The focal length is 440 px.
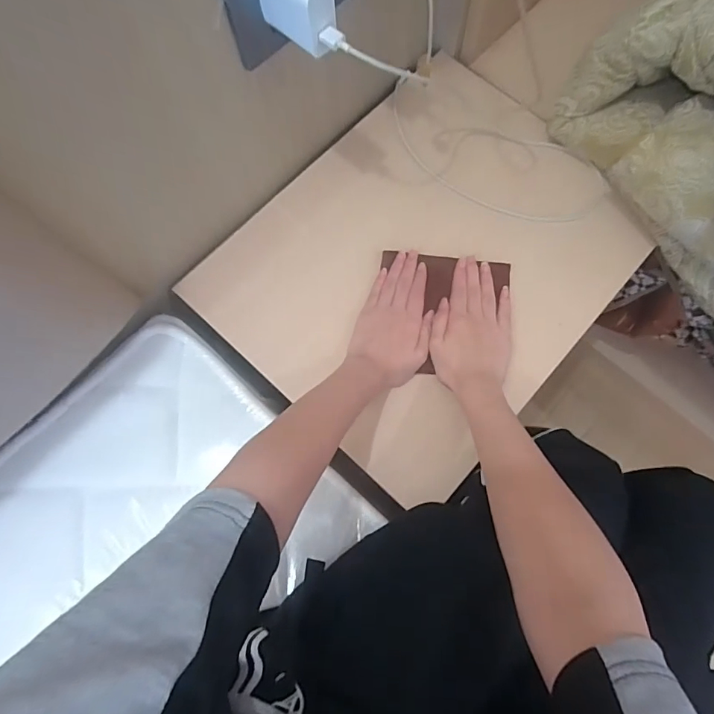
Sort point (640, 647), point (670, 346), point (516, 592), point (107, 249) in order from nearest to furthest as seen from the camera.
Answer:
point (640, 647) < point (516, 592) < point (107, 249) < point (670, 346)

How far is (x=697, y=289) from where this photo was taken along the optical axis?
0.51 metres

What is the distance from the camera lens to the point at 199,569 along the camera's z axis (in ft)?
0.70

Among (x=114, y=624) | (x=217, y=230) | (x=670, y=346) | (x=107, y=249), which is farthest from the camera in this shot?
(x=670, y=346)

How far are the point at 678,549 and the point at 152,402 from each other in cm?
53.6

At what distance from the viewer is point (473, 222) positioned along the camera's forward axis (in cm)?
56.2

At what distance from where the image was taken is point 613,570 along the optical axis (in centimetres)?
26.2

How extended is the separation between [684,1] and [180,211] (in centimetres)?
53.2

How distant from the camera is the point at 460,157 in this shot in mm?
572

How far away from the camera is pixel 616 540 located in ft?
1.22

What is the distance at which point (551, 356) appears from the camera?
0.50 m

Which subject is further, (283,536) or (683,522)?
(683,522)

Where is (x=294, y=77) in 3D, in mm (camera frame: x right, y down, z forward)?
(-65, -297, 477)

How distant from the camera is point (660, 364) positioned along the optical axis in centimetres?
91.3

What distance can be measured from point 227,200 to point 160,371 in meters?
0.21

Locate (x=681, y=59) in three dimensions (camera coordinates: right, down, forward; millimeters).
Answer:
(325, -297, 422)

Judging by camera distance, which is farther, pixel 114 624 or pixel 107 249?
pixel 107 249

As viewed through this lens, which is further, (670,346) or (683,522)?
(670,346)

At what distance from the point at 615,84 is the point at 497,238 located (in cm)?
20.5

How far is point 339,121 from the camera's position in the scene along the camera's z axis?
1.881ft

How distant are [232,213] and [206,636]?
1.464ft

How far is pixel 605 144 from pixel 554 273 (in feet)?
0.53

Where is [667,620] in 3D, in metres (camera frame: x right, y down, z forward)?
(0.255, 0.215, 0.348)
